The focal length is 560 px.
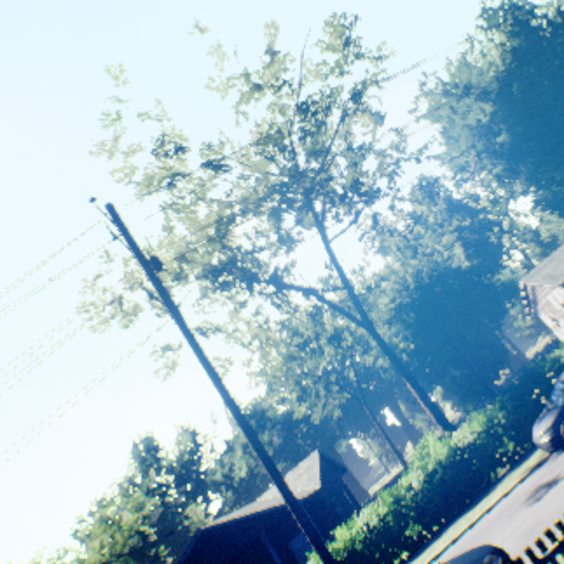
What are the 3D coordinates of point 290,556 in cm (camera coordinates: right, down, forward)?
(93, 1631, 3764)

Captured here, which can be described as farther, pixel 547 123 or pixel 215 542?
pixel 547 123

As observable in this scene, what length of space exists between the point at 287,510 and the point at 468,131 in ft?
154

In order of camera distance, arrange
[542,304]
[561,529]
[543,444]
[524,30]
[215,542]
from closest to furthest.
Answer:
[561,529] < [543,444] < [215,542] < [542,304] < [524,30]

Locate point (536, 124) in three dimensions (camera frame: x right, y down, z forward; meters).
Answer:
(29.79, -18.23, 59.81)

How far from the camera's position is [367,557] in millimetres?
24134

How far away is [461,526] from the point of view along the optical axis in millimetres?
20386

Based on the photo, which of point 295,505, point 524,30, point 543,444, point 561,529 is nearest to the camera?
point 561,529

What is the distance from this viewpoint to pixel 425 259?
5833 centimetres

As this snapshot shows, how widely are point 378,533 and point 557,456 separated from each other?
8581mm

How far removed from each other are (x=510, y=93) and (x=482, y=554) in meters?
56.8

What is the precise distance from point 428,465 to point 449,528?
241cm

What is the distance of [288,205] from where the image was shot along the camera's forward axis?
2676 cm

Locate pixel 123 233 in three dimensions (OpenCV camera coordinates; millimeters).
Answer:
(-3738, -1300, 14096)

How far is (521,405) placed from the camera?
23.5 meters

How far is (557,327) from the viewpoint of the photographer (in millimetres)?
43539

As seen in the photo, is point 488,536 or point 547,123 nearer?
point 488,536

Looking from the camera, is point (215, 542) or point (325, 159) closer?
point (325, 159)

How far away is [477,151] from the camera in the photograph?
6144 centimetres

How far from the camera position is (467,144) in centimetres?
6292

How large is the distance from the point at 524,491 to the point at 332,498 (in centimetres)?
2370

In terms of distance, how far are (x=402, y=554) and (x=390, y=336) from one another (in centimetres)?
4303

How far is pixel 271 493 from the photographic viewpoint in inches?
1678
